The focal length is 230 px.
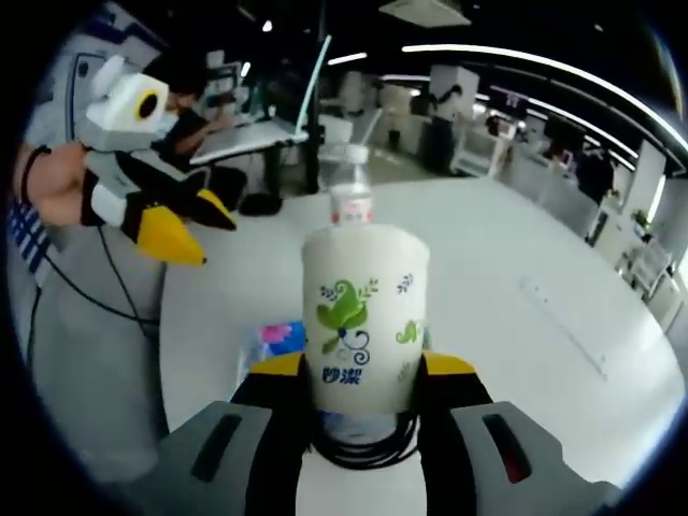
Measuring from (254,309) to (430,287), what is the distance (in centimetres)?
24.8

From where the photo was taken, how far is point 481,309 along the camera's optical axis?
292 millimetres

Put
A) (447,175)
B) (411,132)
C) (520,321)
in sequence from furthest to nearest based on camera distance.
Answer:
(411,132), (447,175), (520,321)

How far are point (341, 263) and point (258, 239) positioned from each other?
33.2cm

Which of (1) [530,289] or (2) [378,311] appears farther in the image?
(1) [530,289]

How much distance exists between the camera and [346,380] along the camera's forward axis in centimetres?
7.7

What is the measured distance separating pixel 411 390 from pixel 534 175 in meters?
1.092

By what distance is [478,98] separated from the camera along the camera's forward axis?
2.468 metres

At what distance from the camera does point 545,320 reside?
27.0 centimetres

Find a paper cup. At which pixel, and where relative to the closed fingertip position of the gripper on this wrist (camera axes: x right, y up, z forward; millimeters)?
[363, 323], offset (-8, 29, -44)

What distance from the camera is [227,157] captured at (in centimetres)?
38.4

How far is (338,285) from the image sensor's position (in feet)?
0.297

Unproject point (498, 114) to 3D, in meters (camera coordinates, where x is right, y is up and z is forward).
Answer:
(2.029, 1.950, 2.323)

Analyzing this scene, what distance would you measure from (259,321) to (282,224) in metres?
0.221

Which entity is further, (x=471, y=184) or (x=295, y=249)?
(x=471, y=184)

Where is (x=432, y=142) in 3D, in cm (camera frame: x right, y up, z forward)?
(119.8, 169.2, 309.7)

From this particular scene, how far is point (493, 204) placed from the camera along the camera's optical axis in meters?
0.614

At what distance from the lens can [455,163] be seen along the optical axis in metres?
2.272
